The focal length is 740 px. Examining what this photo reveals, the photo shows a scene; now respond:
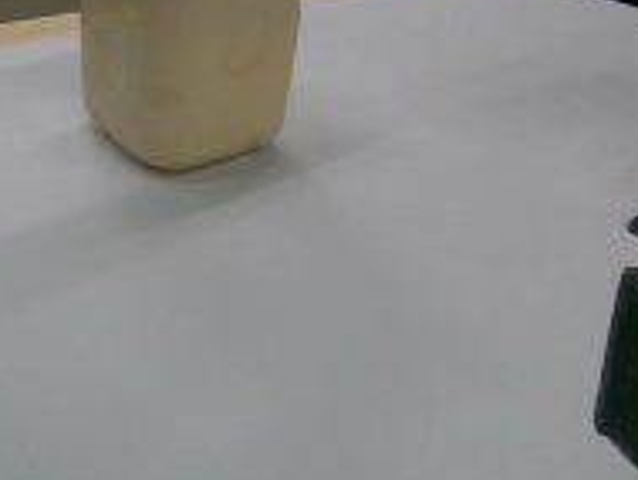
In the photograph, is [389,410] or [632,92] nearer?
[389,410]

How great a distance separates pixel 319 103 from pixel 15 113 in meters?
0.168

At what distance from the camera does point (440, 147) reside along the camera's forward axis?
398mm

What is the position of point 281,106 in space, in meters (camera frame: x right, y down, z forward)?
(-0.019, -0.063, 0.352)

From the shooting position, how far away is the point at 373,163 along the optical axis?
0.371 metres

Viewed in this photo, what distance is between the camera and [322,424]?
0.224 meters

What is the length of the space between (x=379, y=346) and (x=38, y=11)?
154.4 cm

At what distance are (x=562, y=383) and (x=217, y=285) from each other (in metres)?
0.122

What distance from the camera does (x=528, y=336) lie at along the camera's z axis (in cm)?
27.7

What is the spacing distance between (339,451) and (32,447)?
0.089 metres

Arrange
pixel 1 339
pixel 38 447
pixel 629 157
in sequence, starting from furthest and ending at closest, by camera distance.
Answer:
pixel 629 157, pixel 1 339, pixel 38 447

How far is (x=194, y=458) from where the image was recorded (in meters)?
0.204

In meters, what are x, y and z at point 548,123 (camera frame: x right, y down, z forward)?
(0.126, -0.066, 0.443)

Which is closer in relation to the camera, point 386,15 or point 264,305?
point 264,305

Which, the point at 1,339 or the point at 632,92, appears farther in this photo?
the point at 632,92

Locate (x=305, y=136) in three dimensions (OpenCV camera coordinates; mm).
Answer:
(-9, -53, 386)

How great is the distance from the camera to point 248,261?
0.286m

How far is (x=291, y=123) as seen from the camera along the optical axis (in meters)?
0.397

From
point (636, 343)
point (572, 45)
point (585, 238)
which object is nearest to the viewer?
point (636, 343)

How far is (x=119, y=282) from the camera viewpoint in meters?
0.262

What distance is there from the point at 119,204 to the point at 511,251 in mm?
166

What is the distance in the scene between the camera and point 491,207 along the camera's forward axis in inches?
13.84

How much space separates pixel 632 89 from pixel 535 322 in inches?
11.14
